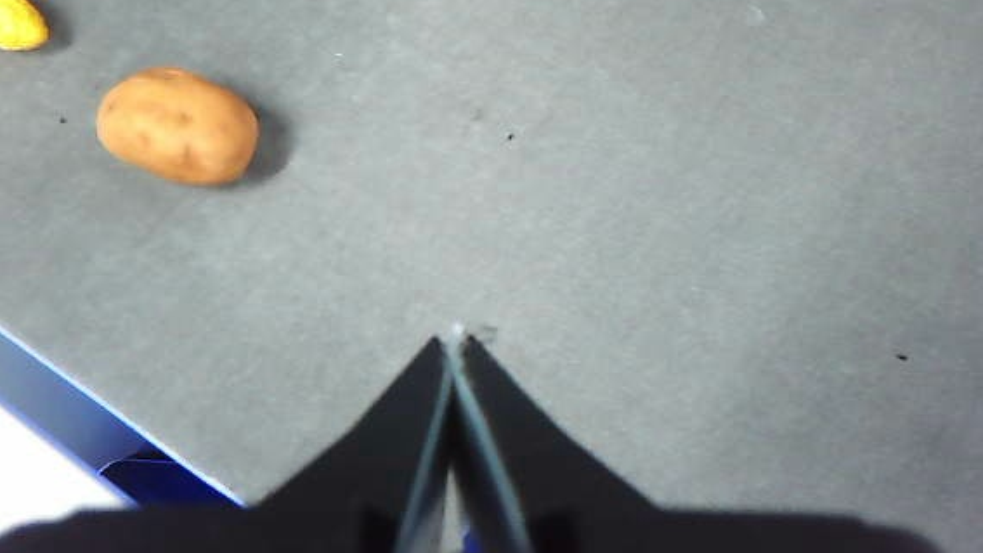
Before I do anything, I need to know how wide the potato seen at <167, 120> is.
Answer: about 5.9 centimetres
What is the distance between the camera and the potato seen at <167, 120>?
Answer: about 42.6 centimetres
